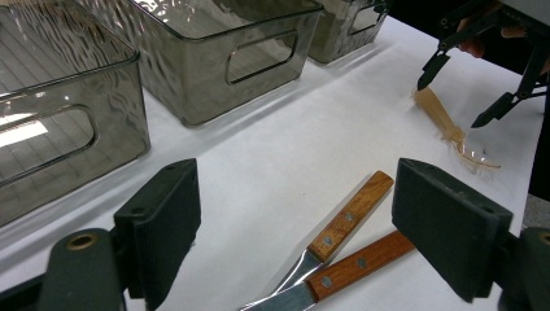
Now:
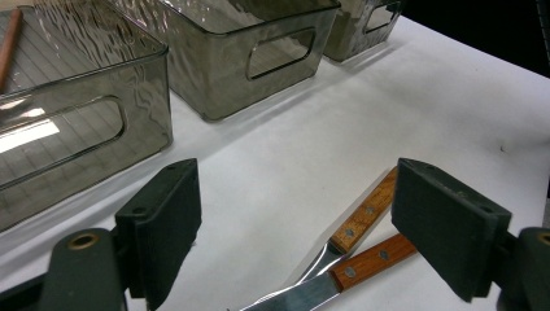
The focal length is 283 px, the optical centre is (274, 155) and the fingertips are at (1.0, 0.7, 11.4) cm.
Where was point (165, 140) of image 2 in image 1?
[142, 146]
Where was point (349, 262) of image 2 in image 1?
[326, 271]
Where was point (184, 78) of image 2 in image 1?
[162, 82]
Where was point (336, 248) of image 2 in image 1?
[314, 256]
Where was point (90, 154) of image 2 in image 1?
[61, 163]
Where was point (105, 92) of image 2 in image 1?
[72, 101]
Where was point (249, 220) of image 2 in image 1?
[227, 229]
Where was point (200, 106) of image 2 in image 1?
[179, 111]
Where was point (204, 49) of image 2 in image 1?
[180, 54]
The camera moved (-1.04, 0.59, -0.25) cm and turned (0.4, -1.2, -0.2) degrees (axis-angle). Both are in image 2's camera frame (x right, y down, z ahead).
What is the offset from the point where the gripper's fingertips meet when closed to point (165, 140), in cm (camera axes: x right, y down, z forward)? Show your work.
Match in image 1: (142, 146)
Lens distortion: small
With the camera's turn undone = (142, 146) rotated by (-0.4, 1.2, 0.2) degrees = (149, 148)
Shift in x = 149 - 165 = -16 px
Pixels from centre = 149 - 274 = -125 px
Depth = (focal length * move right - pixels from centre * move ahead) / shift = (283 * (-1.04) - (-125) * (-0.25)) / (-16) = (-294.32 - 31.25) / (-16) = -325.57 / (-16) = 20.3 cm
Right of the camera = (x - centre x) * depth / focal length = (165 - 274) * 20.3 / 283 = -7.8 cm
Down from the camera = (y - centre y) * depth / focal length = (140 - 155) * 20.3 / 283 = -1.1 cm
From the fingertips = (right, down, depth) - fingertips = (-7.8, -1.1, 20.3) - (1.0, 0.7, 11.4) = (-8.8, -1.8, 8.9) cm
Between the fingers? no
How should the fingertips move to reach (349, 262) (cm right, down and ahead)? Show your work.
Match in image 1: (326, 271)
Lens distortion: small
With the camera's turn undone = (326, 271) rotated by (-0.4, 1.2, 0.2) degrees = (332, 274)
Shift in x = 332 - 349 = -17 px
Pixels from centre = 332 - 274 = 58 px
Depth = (focal length * move right - pixels from centre * move ahead) / shift = (283 * (-1.04) - 58 * (-0.25)) / (-17) = (-294.32 - (-14.5)) / (-17) = -279.82 / (-17) = 16.5 cm
Right of the camera = (x - centre x) * depth / focal length = (349 - 274) * 16.5 / 283 = 4.4 cm
Down from the camera = (y - centre y) * depth / focal length = (262 - 155) * 16.5 / 283 = 6.2 cm
From the fingertips = (right, down, depth) - fingertips = (4.4, 6.2, 16.5) - (1.0, 0.7, 11.4) = (3.4, 5.5, 5.1) cm
Between the fingers? no
